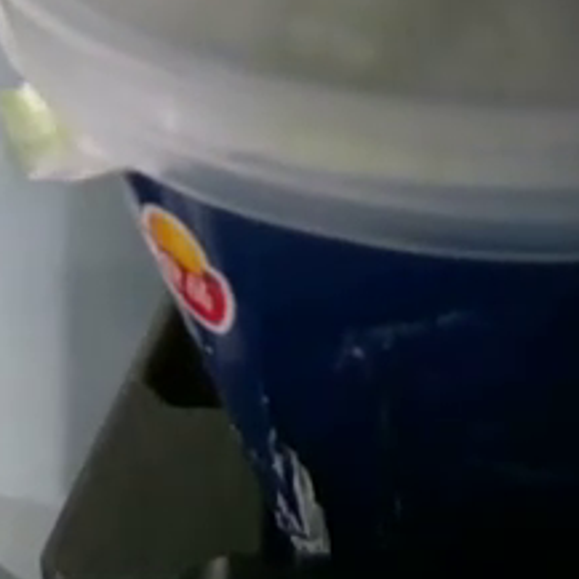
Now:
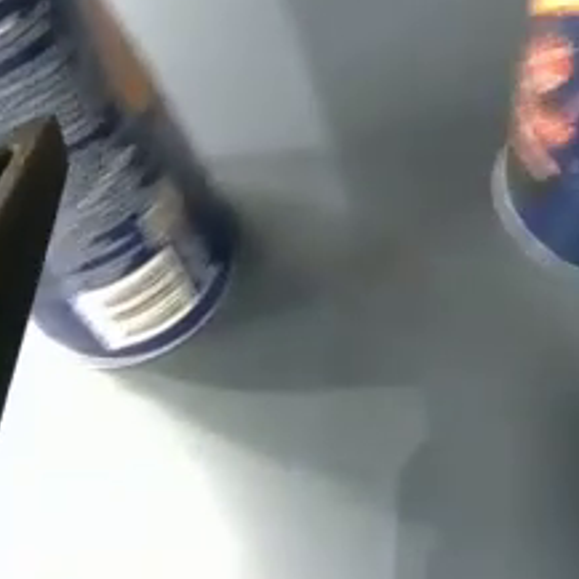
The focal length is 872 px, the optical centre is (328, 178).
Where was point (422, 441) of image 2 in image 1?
out of view
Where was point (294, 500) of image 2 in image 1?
out of view
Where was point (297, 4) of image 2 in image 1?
[80, 295]
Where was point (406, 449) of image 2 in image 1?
out of view
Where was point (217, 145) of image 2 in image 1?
out of view
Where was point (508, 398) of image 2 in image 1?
out of view
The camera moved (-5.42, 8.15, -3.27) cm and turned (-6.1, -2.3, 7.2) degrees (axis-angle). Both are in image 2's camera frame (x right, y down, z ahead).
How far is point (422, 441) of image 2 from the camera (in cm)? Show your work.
In image 1: out of view, so can't triangulate
Estimated depth ≈ 22.9 cm
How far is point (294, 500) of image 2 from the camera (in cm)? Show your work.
In image 1: out of view, so can't triangulate
Estimated depth ≈ 22.4 cm
